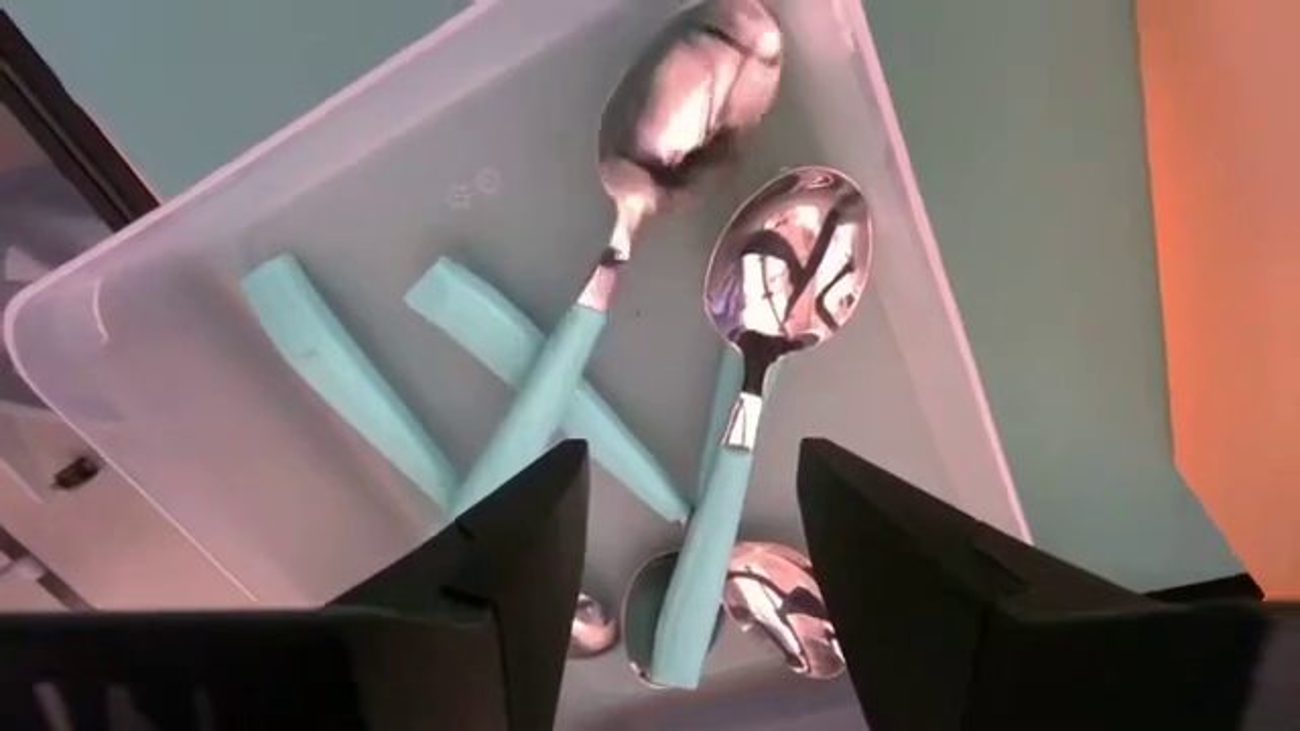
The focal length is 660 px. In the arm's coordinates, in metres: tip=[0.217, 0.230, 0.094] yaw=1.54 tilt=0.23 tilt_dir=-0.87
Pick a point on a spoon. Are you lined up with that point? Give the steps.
Spoon: at (793, 252)
Going straight down, the gripper lands at: (735, 307)
Gap right in the picture ≈ 0.014 m
Gap up in the picture ≈ 0.015 m
Picture right, in the arm's axes = (cos(yaw), sin(yaw)) = (cos(1.54), sin(1.54)) = (0.031, 1.000)
Picture up, in the arm's axes = (-sin(yaw), cos(yaw)) = (-1.000, 0.031)
Move = gap right × picture right + gap up × picture up = 0.014 × (0.031, 1.000) + 0.015 × (-1.000, 0.031) = (-0.015, 0.014) m
New position = tip + move = (0.217, 0.230) + (-0.015, 0.014) = (0.202, 0.244) m
Length of the move = √((-0.015)² + 0.014²) = 0.021 m
Lined up (within 0.02 m)? 0.021 ≥ 0.02, so no
